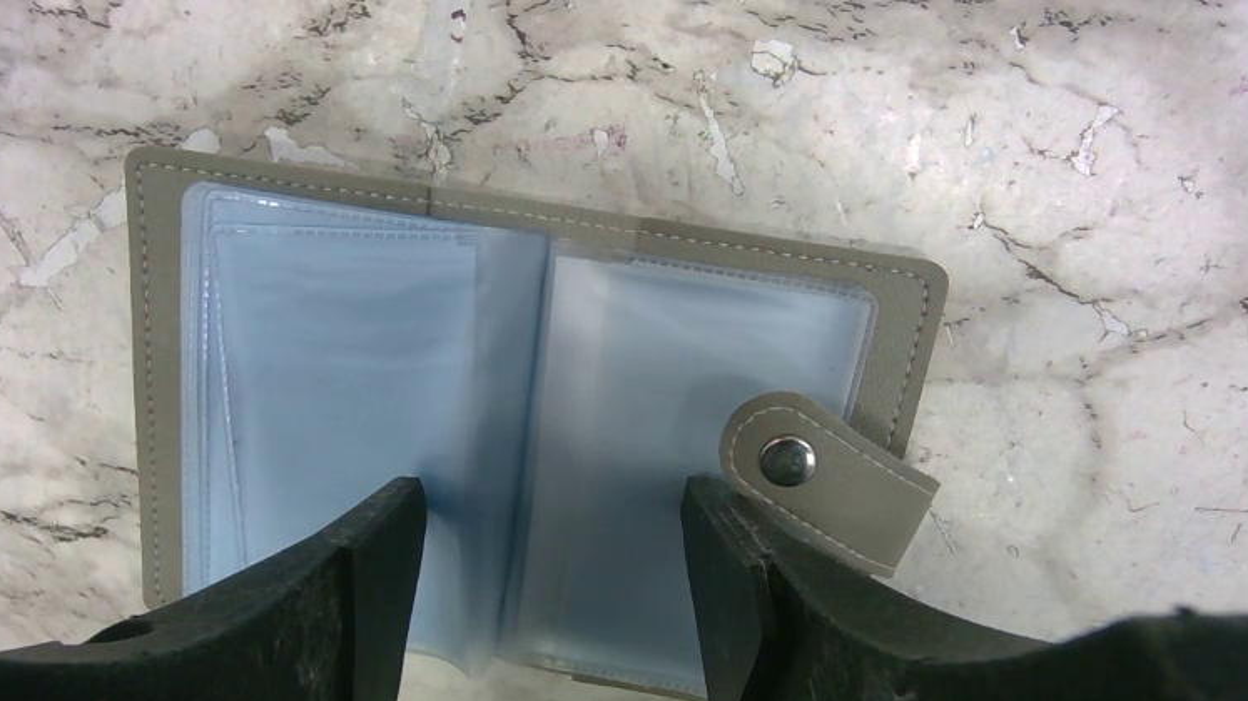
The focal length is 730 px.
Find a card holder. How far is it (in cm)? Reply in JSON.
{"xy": [503, 351], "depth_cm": 15.2}
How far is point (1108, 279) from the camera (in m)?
0.134
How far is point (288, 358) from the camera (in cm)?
15.7
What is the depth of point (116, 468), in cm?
17.8
